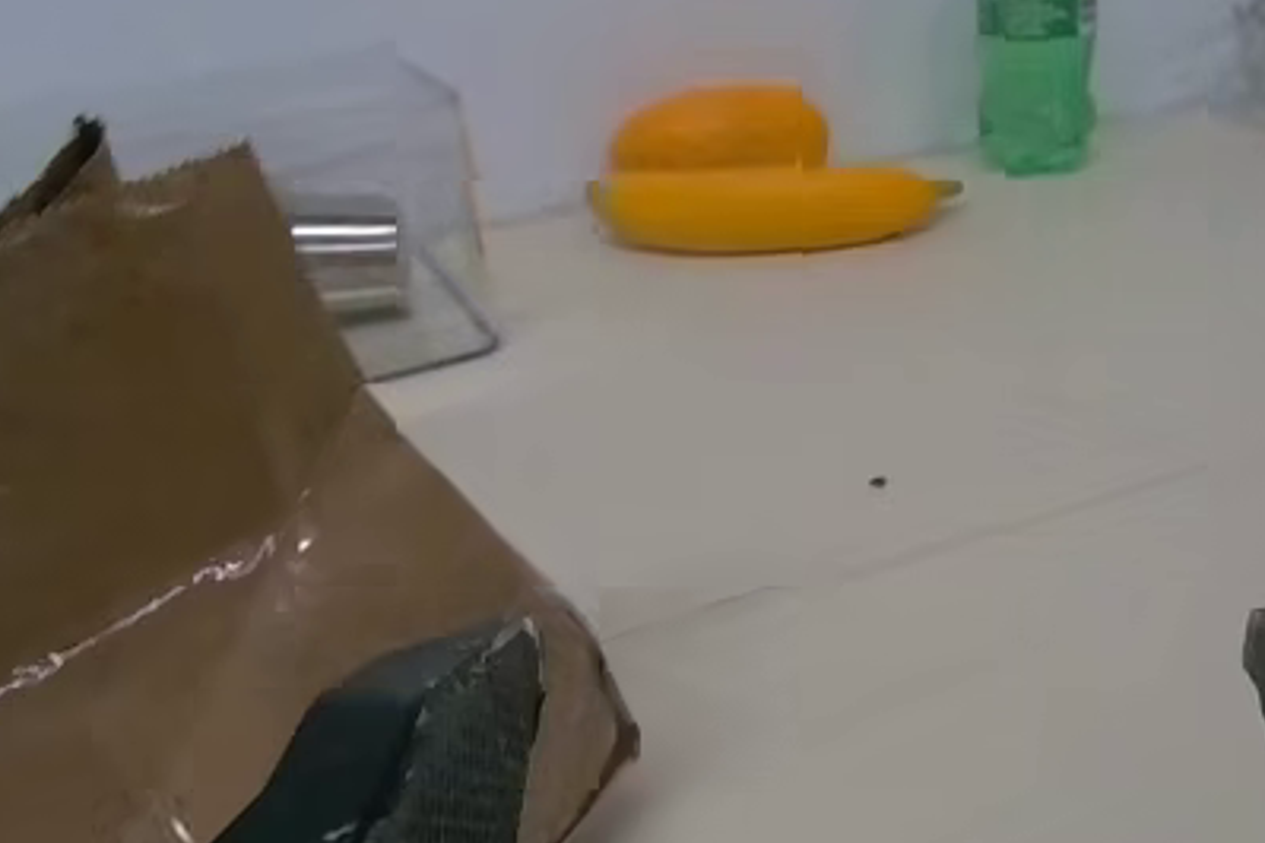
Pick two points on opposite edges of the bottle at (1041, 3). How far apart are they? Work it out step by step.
Physical size ≈ 5.8 cm
Endpoints: (980, 1), (1094, 5)
Size in pixels = √((1094 − 980)² + (5 − 1)²) = 114 px
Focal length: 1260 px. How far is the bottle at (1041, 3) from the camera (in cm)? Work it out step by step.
Depth = focal length × physical size / size in pixels = 1260 × 5.8 / 114 = 64.1 cm
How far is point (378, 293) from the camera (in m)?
0.502
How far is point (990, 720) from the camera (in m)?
0.262
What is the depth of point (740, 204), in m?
0.561
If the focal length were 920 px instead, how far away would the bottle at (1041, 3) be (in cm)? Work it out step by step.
Depth = focal length × physical size / size in pixels = 920 × 5.8 / 114 = 46.8 cm
